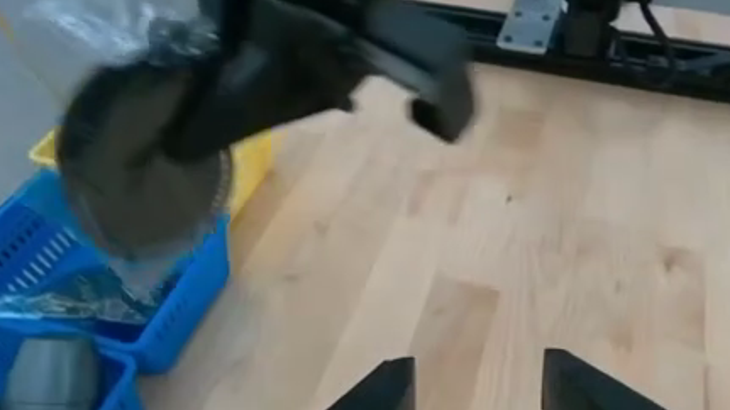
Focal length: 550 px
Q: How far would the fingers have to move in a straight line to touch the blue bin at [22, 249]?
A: 394 millimetres
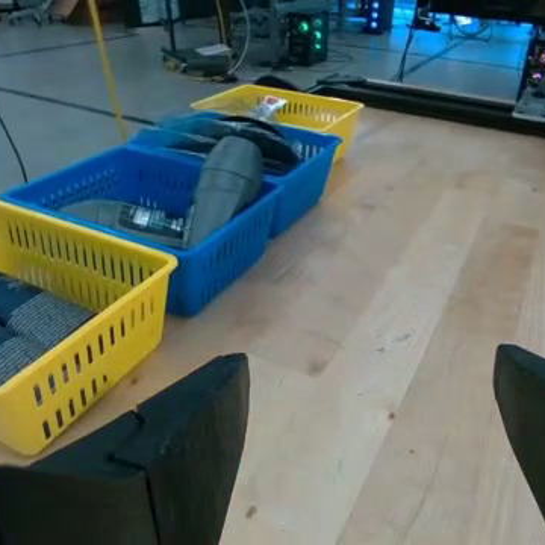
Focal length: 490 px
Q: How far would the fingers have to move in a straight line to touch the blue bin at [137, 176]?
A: 339 millimetres
